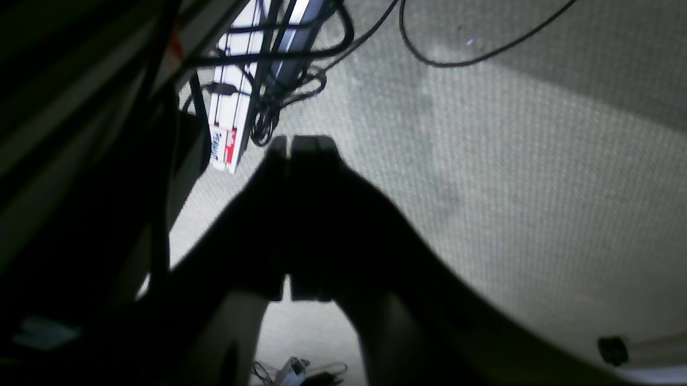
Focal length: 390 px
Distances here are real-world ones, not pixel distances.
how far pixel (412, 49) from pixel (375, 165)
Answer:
213 mm.
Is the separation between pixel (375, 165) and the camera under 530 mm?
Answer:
No.
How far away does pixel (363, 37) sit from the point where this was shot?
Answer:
539 mm.
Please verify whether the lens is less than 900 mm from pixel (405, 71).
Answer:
Yes.
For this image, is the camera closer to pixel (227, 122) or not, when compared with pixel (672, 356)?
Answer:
Yes.
